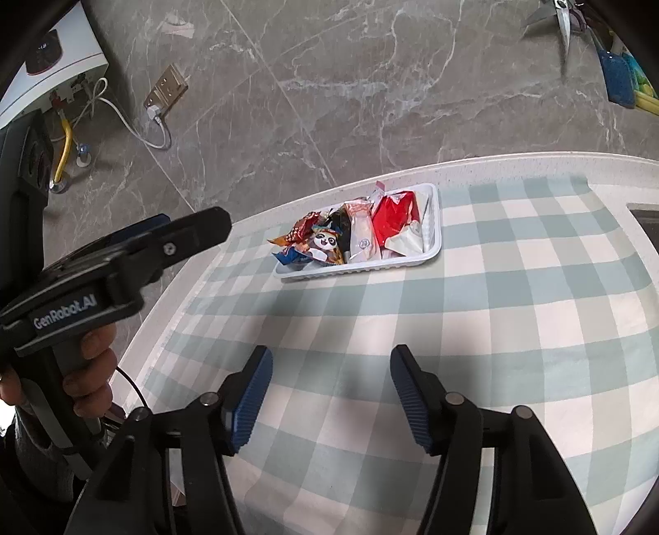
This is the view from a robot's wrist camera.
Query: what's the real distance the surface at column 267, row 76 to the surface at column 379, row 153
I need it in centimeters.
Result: Roughly 26.2 cm.
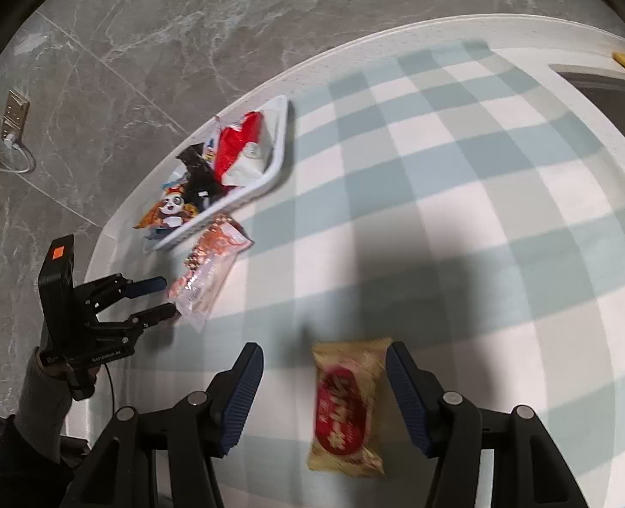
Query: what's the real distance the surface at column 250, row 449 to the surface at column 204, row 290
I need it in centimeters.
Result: Roughly 15.6 cm.
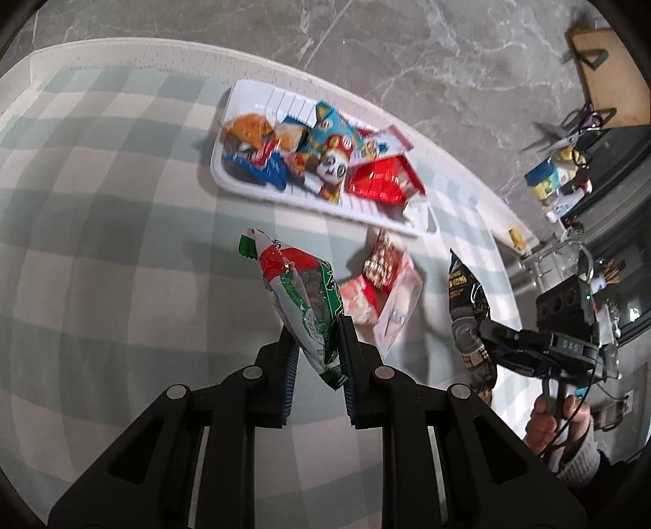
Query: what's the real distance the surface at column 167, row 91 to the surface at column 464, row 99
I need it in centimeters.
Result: Roughly 44.7 cm.
